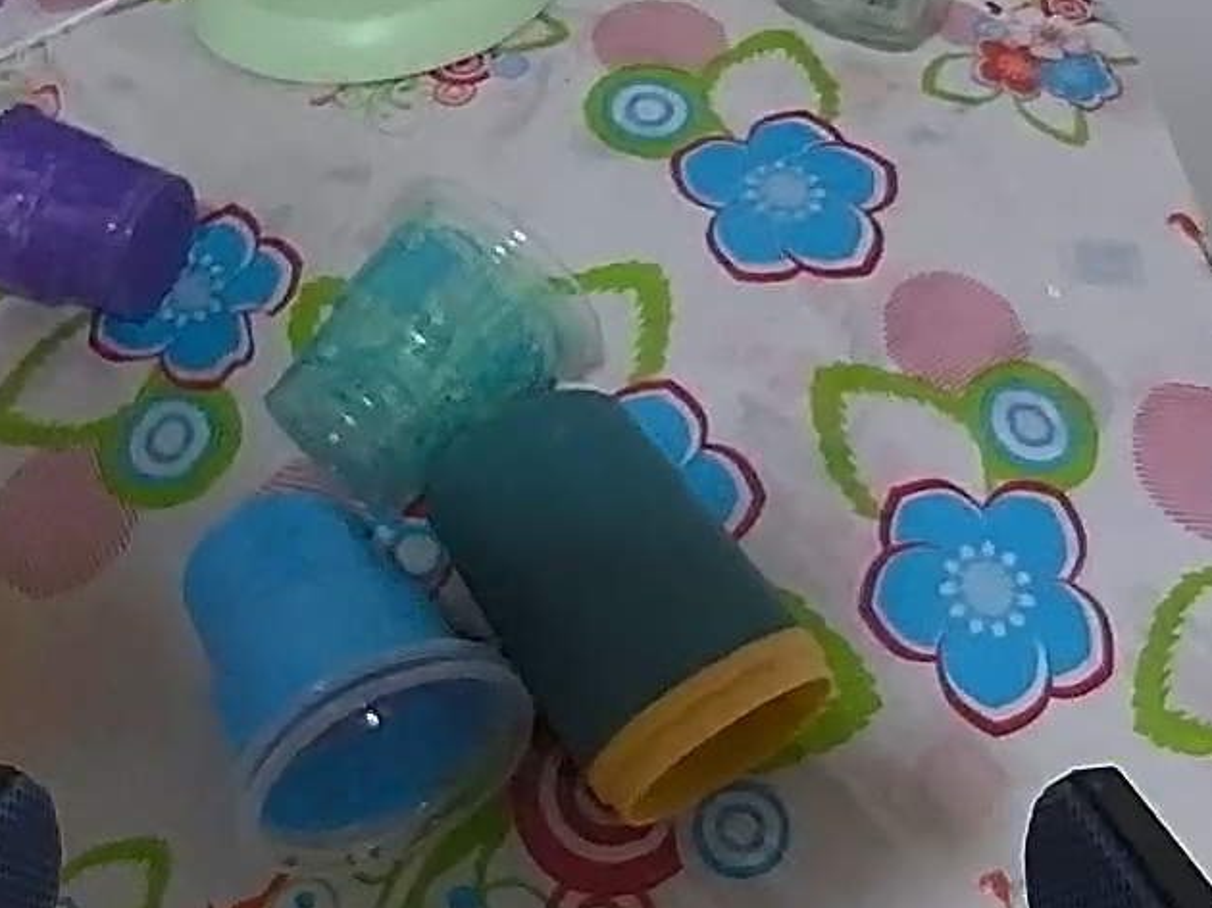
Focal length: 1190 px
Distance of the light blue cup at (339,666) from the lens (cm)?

25.5 cm

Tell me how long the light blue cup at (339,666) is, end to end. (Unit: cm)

9.2 cm

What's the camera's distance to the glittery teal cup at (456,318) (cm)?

32.6 cm

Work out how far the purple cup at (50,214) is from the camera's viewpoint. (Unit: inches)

14.5 in

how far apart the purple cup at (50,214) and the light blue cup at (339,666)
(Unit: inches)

8.1 in

